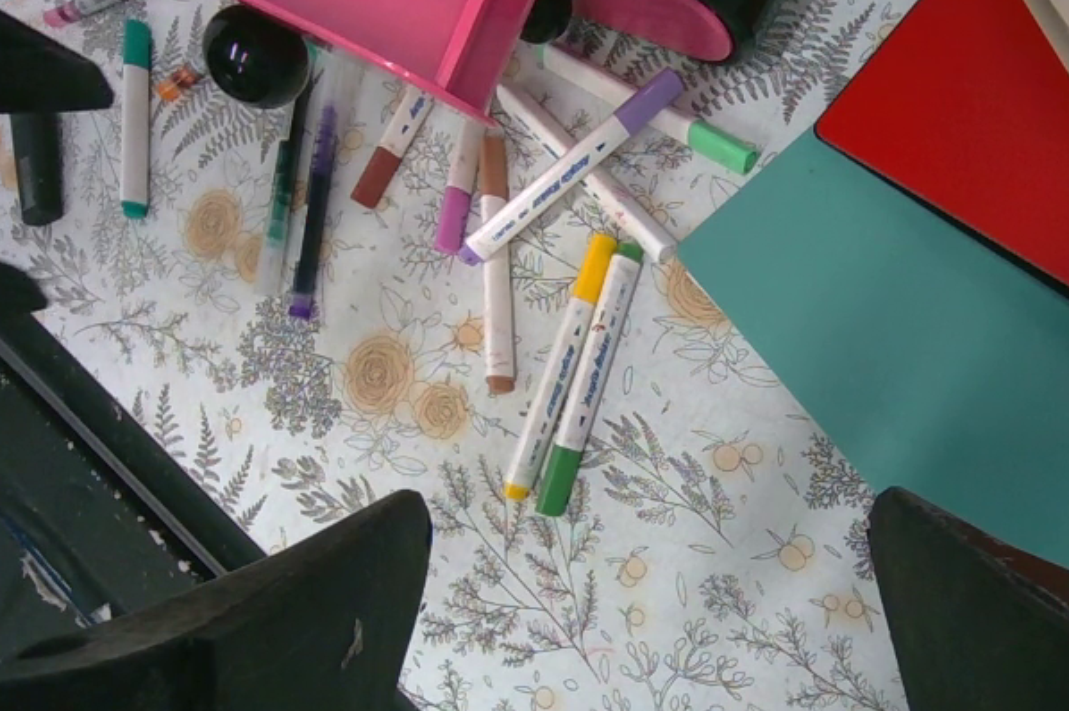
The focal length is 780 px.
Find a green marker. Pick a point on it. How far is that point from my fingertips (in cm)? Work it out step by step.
Where the fingertips would meet: at (648, 506), depth: about 14.9 cm
Green marker: at (563, 463), depth: about 33.3 cm
Ahead = object depth - fingertip depth = 33.3 - 14.9 = 18.4 cm
Right of the fingertips: about -3.7 cm
Down from the fingertips: about 0.4 cm
Distance = sqrt(ahead^2 + right^2 + down^2) = sqrt(18.4^2 + (-3.7)^2 + 0.4^2) = 18.8 cm
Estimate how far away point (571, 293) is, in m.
0.351
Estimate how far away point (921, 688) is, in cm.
12.1
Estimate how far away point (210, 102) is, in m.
0.439
